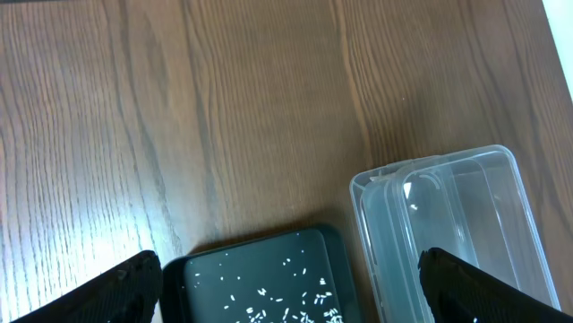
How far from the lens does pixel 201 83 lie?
0.342 m

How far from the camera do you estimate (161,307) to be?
28.8 cm

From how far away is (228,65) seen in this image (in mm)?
351

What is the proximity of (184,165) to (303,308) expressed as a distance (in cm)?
20.8

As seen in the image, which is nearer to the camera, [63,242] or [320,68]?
[63,242]

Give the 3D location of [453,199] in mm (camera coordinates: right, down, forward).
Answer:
(216, 49, 378)

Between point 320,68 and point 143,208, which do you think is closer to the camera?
point 143,208

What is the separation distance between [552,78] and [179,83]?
547 mm

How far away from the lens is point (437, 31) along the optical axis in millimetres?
415

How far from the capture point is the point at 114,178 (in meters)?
0.311

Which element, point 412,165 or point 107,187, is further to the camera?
point 107,187

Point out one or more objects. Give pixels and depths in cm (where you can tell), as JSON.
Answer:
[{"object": "black tray", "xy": [260, 278], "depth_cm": 32.0}, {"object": "clear tub", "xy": [457, 234]}]

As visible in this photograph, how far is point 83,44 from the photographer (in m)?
0.323

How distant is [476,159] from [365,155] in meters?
0.121

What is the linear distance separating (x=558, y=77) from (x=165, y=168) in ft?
1.918

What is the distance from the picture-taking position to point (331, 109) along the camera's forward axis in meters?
0.369

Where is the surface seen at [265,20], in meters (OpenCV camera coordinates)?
(-0.029, -0.180, 0.368)

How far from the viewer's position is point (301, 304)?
32.4 centimetres
